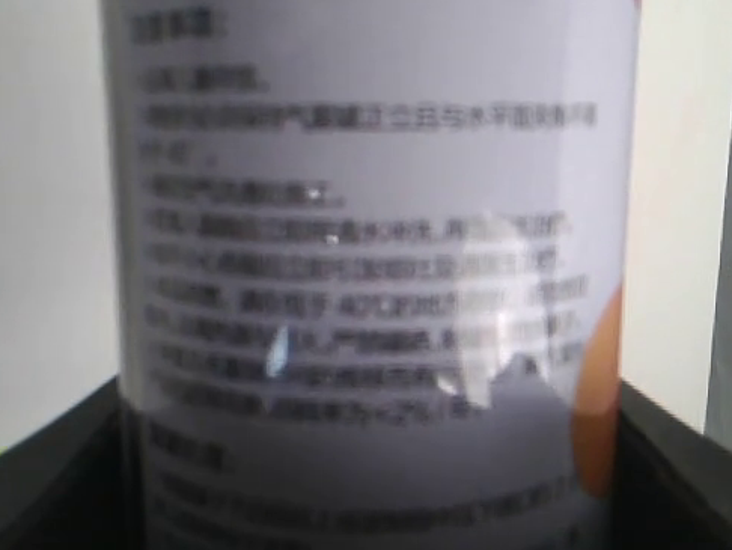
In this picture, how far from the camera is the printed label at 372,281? Looks like 7.1 cm.
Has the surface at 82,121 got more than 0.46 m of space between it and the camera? no
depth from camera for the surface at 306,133 6.8 cm or so.
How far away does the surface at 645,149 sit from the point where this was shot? Approximately 39.9 cm.
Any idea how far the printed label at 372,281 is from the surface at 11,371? ~14.8 cm
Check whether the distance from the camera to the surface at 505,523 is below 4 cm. no
